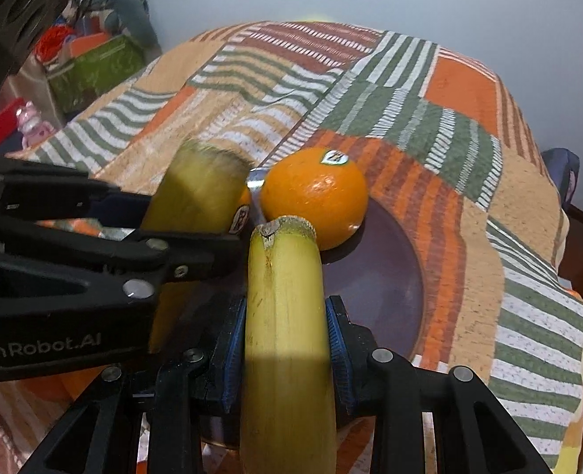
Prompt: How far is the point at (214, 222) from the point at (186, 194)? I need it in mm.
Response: Estimated: 17 millimeters.

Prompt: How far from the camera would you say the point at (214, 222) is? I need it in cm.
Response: Around 11.2 centimeters.

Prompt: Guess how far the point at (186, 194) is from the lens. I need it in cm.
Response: I'd say 10.6 centimeters.

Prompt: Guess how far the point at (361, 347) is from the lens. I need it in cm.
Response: About 8.2 centimeters.

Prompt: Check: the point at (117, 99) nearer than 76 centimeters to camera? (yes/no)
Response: Yes

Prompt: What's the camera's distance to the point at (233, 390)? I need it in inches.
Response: Roughly 2.8 inches.

